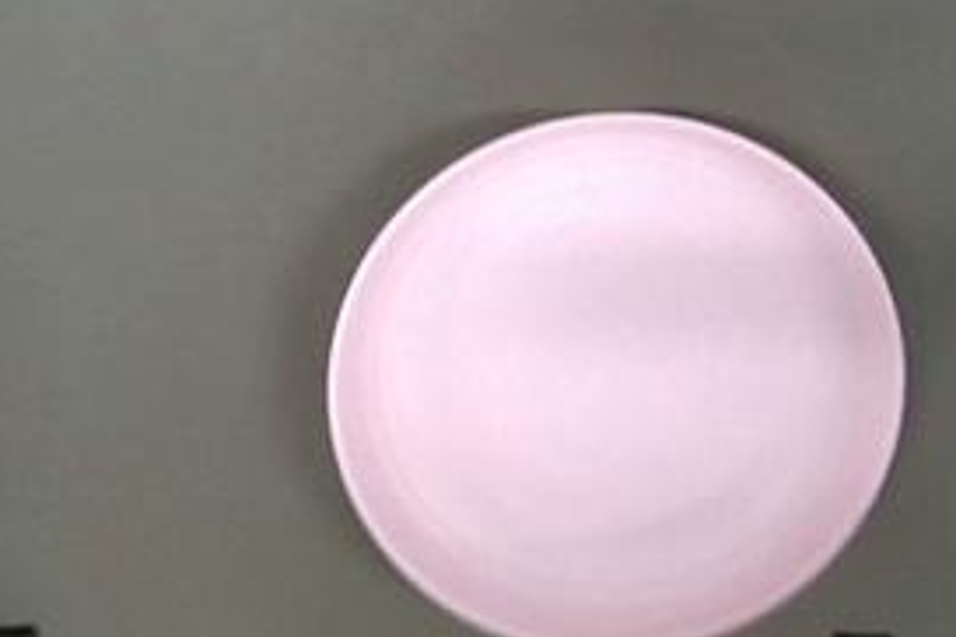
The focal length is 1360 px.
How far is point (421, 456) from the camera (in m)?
0.487
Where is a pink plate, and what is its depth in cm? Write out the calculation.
Pixel: (621, 348)
Endpoints: (330, 385), (901, 385)
Apparent size = 901 - 330 = 571 px
Real size ≈ 20.0 cm
Depth = focal length * real size / apparent size = 1360 * 20.0 / 571 = 47.6 cm
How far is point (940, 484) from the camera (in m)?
0.510
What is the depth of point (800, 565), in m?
0.489
